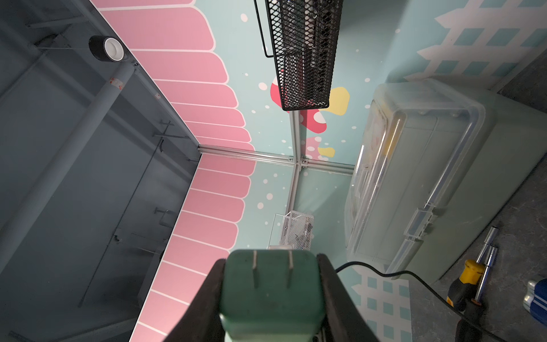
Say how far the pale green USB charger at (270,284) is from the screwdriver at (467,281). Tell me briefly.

Best guess: 505 millimetres.

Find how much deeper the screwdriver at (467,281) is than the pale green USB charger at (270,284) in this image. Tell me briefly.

Something like 290 millimetres.

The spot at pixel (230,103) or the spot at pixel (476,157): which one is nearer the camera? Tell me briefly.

Closer: the spot at pixel (476,157)

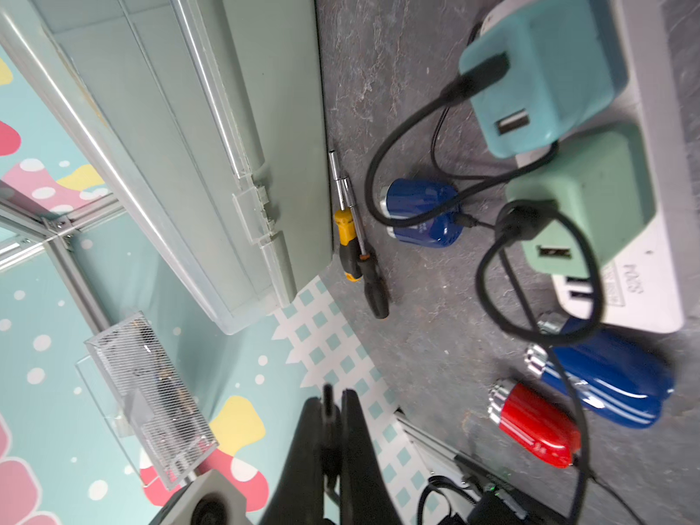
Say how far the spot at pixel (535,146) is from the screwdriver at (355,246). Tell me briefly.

Best guess: 299 millimetres.

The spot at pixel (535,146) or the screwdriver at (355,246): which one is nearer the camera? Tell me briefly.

Closer: the spot at pixel (535,146)

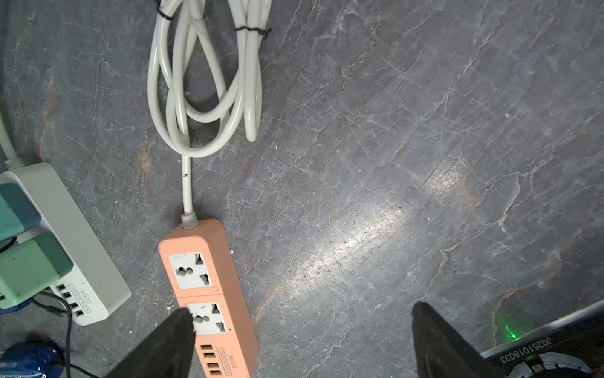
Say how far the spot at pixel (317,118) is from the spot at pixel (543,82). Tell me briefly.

Best guess: 158 millimetres.

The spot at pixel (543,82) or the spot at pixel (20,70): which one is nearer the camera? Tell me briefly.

Closer: the spot at pixel (543,82)

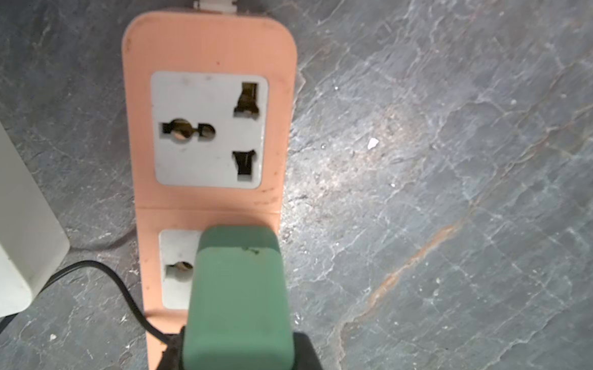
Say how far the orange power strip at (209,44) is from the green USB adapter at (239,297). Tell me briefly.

Best guess: 64 millimetres.

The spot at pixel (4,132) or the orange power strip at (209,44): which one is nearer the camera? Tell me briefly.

Closer: the orange power strip at (209,44)

